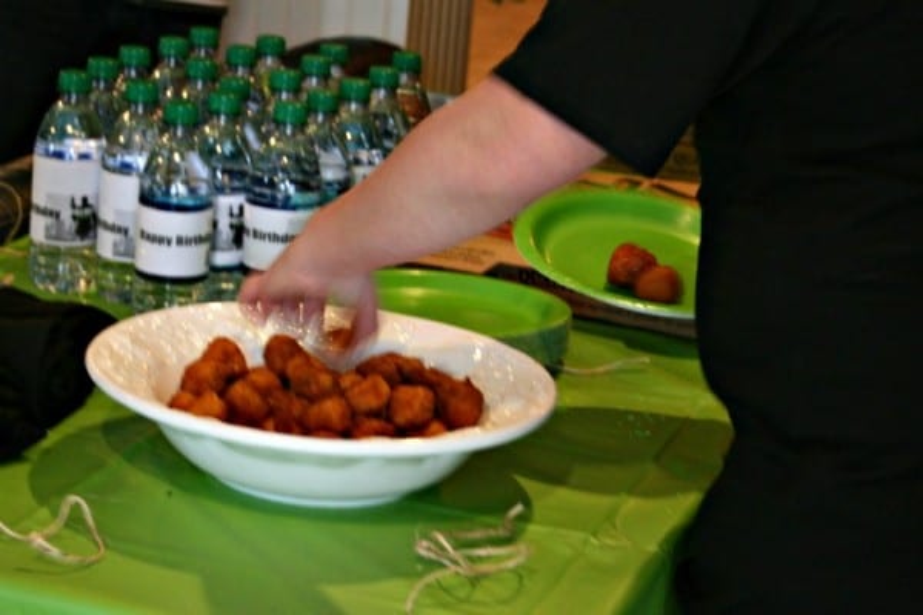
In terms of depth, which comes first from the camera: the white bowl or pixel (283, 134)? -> the white bowl
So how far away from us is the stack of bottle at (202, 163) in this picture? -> 2.02 metres
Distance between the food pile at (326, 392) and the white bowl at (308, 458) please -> 0.11 metres
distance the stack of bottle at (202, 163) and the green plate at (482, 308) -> 0.29 metres
